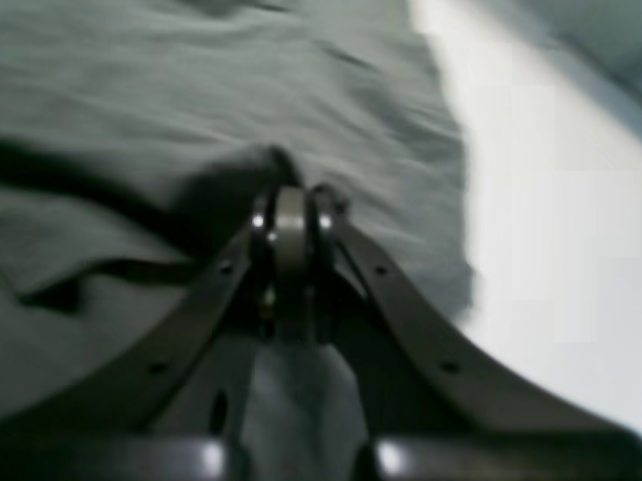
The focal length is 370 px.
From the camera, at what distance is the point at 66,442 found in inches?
1.42

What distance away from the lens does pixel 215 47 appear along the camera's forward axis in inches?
9.20

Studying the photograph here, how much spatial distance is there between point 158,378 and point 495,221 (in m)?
0.274

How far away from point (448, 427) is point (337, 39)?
11.70 inches

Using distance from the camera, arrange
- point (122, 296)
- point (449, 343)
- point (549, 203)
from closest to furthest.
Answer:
point (449, 343) < point (122, 296) < point (549, 203)

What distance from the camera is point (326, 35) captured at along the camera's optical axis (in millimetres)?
282

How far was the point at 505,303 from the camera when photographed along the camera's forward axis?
25.2cm

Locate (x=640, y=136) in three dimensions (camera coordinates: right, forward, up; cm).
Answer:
(38.3, 46.2, 12.5)

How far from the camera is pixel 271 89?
0.789ft

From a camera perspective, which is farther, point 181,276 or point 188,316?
point 181,276

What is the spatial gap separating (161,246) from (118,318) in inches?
1.39

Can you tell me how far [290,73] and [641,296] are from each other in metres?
0.344

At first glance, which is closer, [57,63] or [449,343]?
[449,343]

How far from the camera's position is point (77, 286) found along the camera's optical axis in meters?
0.144

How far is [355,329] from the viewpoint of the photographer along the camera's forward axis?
3.33 inches

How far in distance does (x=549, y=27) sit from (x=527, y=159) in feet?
0.858

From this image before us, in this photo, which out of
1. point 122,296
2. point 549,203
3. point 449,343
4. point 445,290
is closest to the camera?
point 449,343

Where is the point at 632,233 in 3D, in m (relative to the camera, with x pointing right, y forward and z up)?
(0.291, 0.360, 0.007)

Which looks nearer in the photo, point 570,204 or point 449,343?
point 449,343

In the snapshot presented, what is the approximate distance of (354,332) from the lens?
0.085 m

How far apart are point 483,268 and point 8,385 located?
25.9cm

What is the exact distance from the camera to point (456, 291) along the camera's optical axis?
231mm

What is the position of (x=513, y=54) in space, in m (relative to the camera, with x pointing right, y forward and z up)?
(0.203, 0.401, 0.197)
